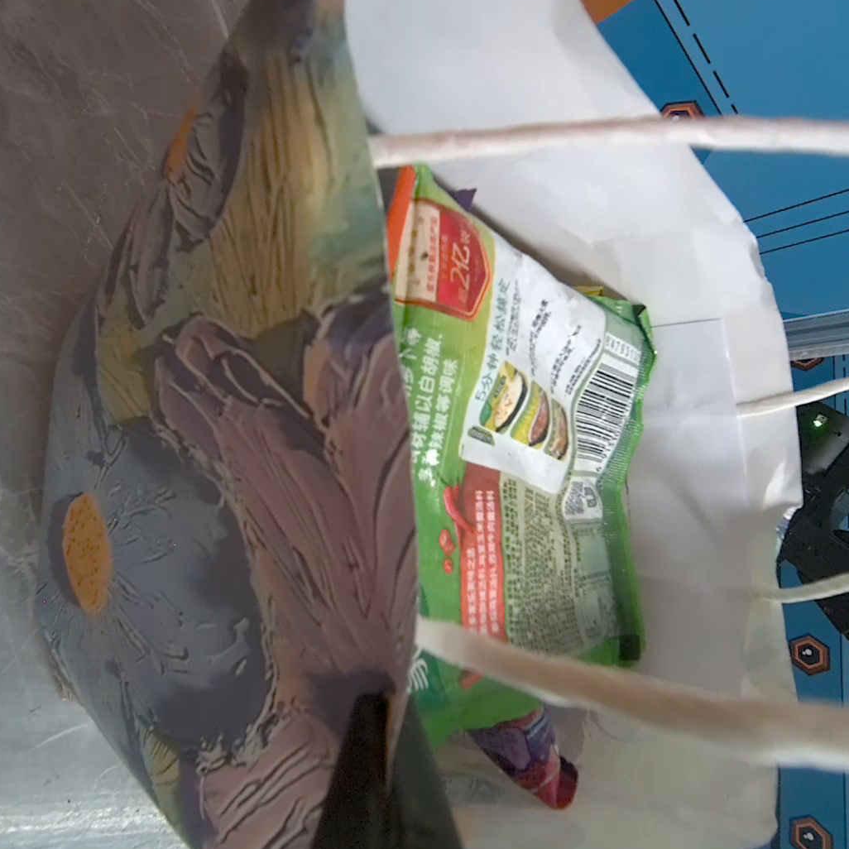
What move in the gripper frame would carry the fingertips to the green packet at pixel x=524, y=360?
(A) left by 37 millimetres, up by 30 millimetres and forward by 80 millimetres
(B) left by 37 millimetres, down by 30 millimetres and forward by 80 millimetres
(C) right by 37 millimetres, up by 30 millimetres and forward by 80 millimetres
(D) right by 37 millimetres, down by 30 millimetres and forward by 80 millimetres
(C)
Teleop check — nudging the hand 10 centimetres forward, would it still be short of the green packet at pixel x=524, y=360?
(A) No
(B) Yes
(A)
